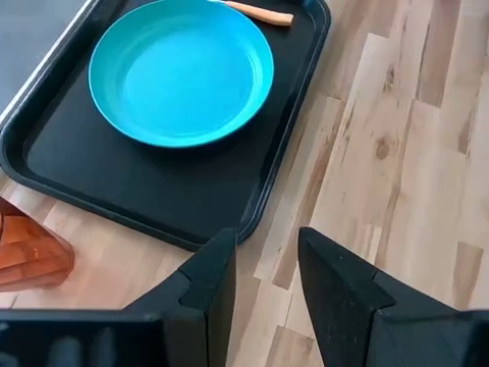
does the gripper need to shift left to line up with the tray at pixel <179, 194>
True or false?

true

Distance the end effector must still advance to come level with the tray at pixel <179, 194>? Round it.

approximately 30 cm

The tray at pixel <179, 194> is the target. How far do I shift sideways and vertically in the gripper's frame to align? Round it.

left: 9 cm / down: 10 cm

